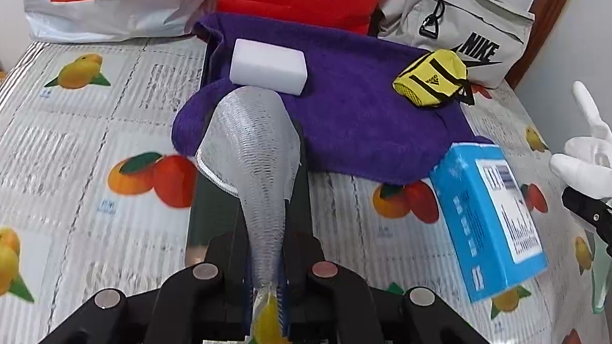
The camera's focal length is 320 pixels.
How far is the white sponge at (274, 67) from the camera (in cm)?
34.1
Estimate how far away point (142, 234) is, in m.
0.23
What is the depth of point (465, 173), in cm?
25.6
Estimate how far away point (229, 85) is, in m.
0.31
